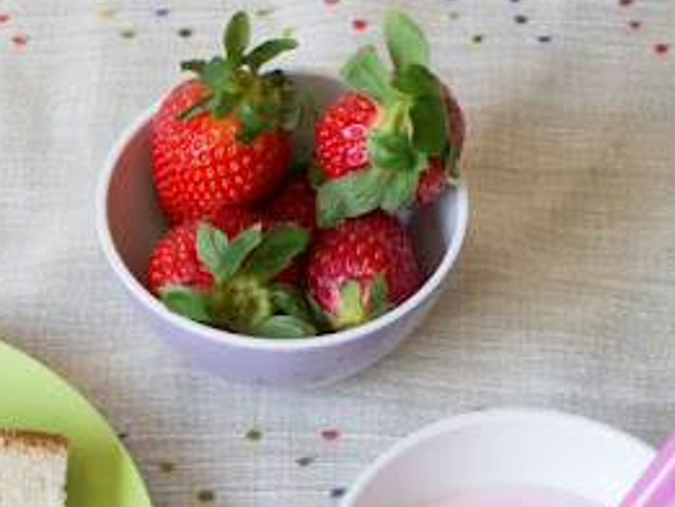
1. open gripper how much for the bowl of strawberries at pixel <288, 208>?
Somewhere near 11.1 centimetres.
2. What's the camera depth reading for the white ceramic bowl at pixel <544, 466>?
59.1 centimetres, roughly.
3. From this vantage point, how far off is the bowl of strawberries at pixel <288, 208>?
The bowl of strawberries at pixel <288, 208> sits about 61.6 centimetres away.
